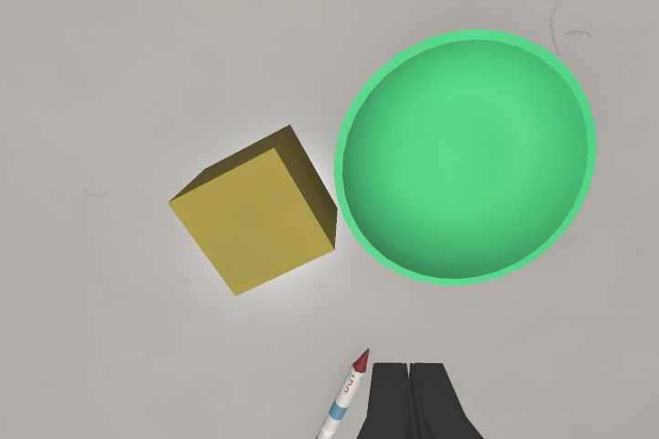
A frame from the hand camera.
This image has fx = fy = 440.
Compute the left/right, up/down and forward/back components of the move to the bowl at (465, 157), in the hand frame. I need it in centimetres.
Right 2.9 cm, then up 4.4 cm, then forward 7.7 cm
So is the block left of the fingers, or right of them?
Left
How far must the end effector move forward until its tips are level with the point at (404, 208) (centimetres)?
7.6 cm
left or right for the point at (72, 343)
Left
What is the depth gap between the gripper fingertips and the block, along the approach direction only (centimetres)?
4.1 cm
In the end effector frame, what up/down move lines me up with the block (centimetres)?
Up 3.5 cm
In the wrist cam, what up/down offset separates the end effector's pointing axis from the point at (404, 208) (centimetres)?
Up 2.3 cm
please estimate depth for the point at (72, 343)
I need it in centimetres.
20.3 cm
